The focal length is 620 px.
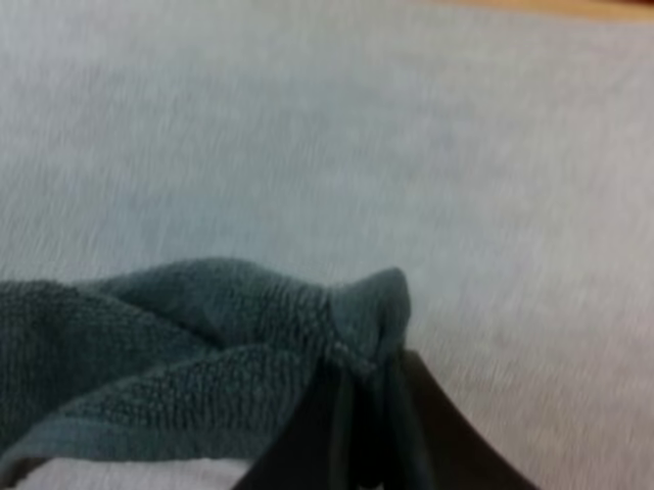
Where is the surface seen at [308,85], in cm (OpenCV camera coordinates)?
(-2.2, -14.3, 52.6)

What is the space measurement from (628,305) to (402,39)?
289mm

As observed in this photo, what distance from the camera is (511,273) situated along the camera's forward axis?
1.459 feet

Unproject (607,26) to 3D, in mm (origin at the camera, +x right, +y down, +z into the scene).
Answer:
(238, -200, 547)

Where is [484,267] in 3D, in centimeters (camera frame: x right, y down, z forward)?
(10.8, 1.0, 44.7)

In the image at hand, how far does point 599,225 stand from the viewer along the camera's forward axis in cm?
46.0

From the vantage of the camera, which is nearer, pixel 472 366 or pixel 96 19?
pixel 472 366

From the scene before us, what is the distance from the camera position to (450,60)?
53.4 cm

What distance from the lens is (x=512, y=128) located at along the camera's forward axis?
0.501 m

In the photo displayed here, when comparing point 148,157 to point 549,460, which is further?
point 148,157

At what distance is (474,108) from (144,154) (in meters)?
0.269

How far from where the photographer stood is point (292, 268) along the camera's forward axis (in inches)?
17.74

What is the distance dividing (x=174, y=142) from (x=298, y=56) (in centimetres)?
13.3

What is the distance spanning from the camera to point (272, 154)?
49.5 cm

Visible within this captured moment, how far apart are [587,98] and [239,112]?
0.933 feet

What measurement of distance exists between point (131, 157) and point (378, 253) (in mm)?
213

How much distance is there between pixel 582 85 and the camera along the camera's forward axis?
0.518 metres

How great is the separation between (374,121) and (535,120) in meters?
0.129

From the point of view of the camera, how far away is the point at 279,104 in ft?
1.698

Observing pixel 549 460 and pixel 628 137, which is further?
pixel 628 137

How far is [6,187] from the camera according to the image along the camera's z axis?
48.7cm
